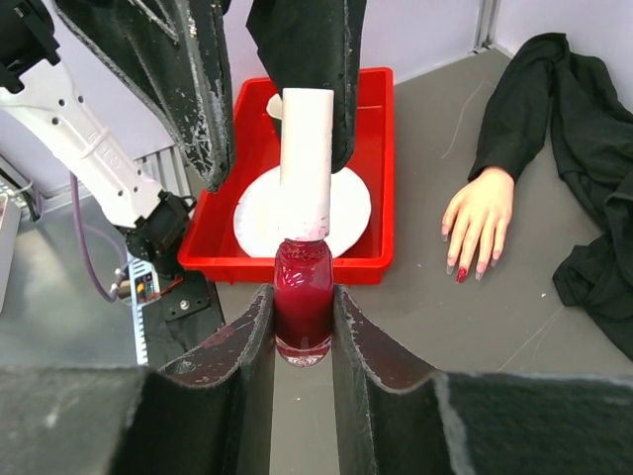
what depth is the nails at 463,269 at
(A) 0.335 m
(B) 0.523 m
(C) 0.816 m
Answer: (B) 0.523 m
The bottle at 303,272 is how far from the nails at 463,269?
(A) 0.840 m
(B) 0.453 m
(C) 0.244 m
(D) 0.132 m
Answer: (B) 0.453 m
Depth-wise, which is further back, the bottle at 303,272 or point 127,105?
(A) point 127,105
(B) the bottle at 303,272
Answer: (A) point 127,105
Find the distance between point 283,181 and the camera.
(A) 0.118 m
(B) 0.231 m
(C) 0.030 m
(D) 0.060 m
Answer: (A) 0.118 m
